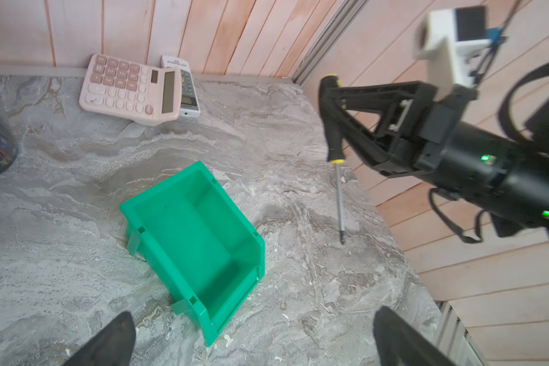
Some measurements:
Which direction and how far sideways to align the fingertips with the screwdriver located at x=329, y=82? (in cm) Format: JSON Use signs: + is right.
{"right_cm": 7}
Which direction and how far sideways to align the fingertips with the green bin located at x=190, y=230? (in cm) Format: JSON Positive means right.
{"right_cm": -10}
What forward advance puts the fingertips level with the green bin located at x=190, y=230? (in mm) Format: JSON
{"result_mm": 223}
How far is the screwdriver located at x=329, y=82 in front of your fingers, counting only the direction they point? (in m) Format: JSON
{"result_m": 0.18}
